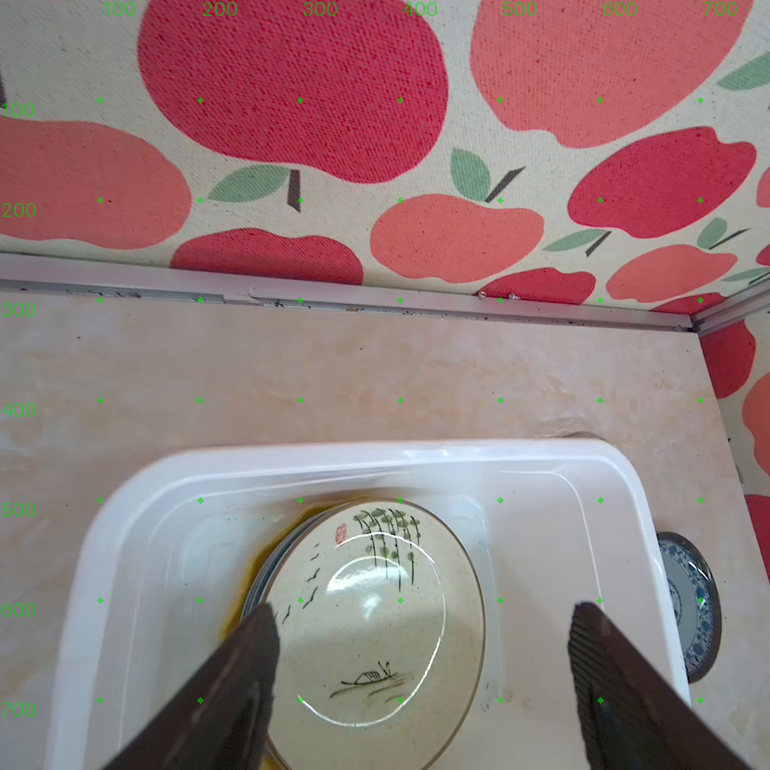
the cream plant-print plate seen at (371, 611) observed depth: 331 mm
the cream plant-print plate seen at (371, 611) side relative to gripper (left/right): left
